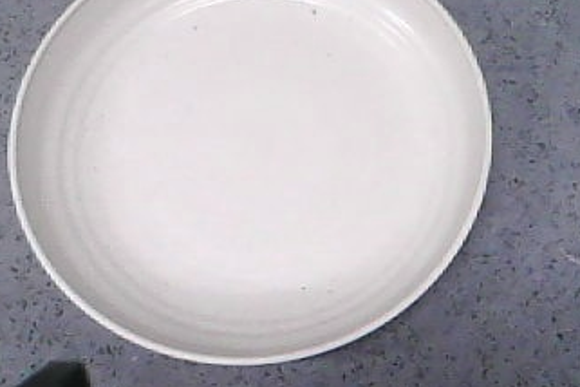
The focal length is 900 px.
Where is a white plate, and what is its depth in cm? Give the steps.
Location: (252, 125)
Endpoints: (9, 146), (490, 146)
Size in the image = 490 - 9 = 481 px
True size ≈ 19.2 cm
Distance from the camera = focal length * true size / size in the image = 900 * 19.2 / 481 = 35.9 cm
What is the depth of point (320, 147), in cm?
38.3
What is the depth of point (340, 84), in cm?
39.3
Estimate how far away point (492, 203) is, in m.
0.383
